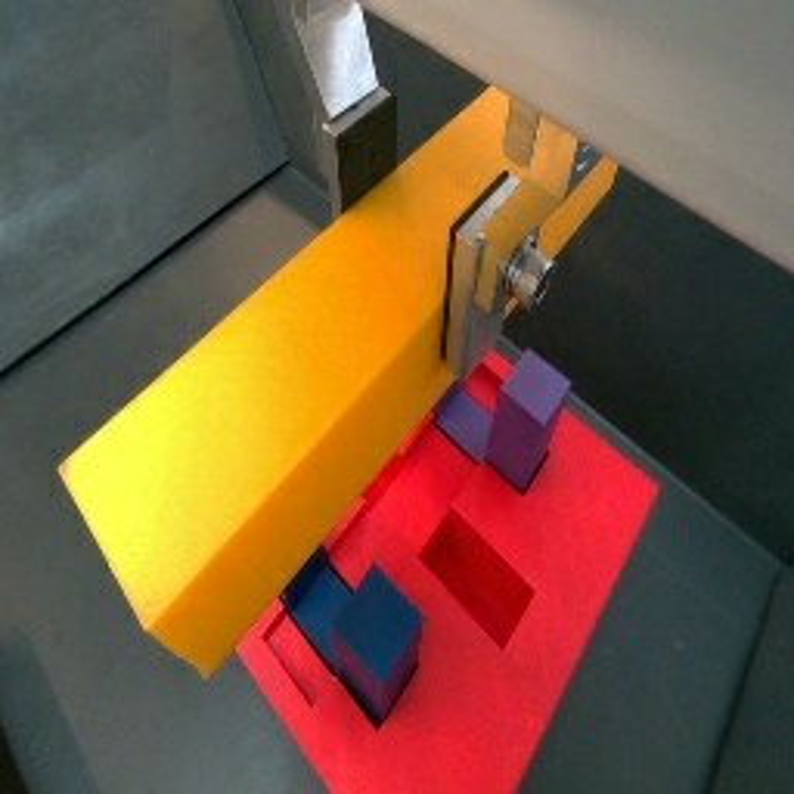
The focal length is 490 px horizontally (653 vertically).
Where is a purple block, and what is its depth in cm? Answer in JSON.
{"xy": [531, 401], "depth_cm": 27.2}
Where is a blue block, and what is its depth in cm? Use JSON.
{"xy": [376, 637], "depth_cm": 21.4}
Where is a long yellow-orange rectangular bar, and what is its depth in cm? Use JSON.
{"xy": [215, 485], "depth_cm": 9.9}
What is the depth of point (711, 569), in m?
0.342
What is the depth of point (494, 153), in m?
0.152
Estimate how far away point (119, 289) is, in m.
0.469
